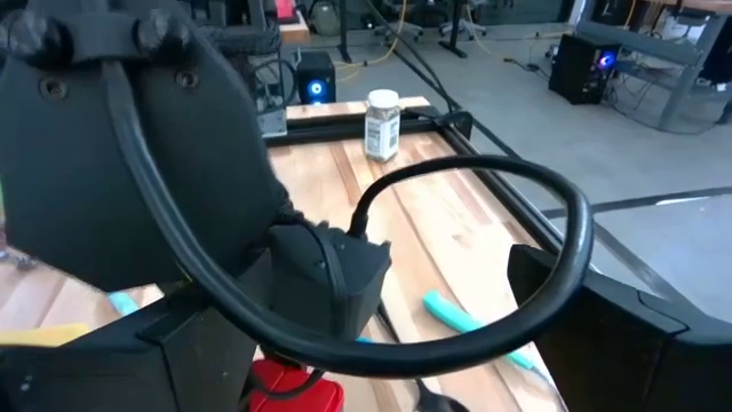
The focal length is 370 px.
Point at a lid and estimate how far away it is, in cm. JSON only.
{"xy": [382, 97], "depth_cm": 56.4}
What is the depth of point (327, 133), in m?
0.675
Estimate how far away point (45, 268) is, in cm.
41.5
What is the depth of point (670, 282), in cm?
155.0
